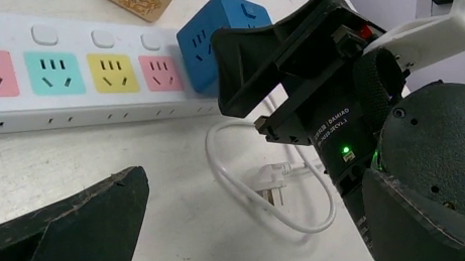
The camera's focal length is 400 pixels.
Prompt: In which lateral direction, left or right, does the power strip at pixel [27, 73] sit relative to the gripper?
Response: left

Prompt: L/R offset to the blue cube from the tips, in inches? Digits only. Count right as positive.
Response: -1.1

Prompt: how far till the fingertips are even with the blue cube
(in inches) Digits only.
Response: 7.2

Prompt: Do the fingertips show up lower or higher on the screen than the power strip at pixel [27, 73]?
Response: lower

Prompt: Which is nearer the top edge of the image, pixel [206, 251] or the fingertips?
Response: the fingertips

